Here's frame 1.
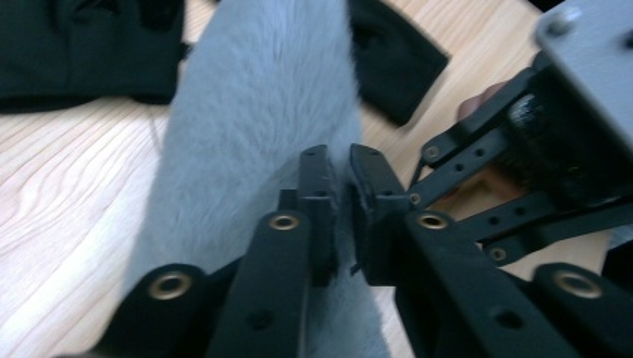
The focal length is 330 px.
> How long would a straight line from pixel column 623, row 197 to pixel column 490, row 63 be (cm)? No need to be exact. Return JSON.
{"result_cm": 21}
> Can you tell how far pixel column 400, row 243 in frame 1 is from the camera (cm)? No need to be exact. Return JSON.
{"result_cm": 8}
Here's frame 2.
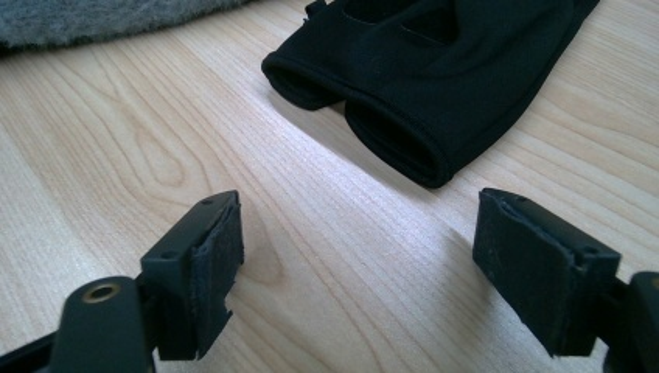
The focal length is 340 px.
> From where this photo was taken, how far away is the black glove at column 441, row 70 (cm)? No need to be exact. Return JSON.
{"result_cm": 12}
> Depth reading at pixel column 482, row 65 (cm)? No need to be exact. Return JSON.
{"result_cm": 12}
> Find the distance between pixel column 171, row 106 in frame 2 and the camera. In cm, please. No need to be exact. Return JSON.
{"result_cm": 14}
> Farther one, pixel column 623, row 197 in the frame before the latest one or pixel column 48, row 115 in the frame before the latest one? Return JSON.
{"result": "pixel column 48, row 115 in the frame before the latest one"}
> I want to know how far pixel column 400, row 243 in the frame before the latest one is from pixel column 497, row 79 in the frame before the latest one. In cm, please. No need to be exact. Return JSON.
{"result_cm": 26}
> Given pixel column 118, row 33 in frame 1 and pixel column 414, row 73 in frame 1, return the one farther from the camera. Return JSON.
{"result": "pixel column 414, row 73 in frame 1"}
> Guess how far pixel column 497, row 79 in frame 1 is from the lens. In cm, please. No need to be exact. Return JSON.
{"result_cm": 28}
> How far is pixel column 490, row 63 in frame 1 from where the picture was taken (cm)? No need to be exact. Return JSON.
{"result_cm": 28}
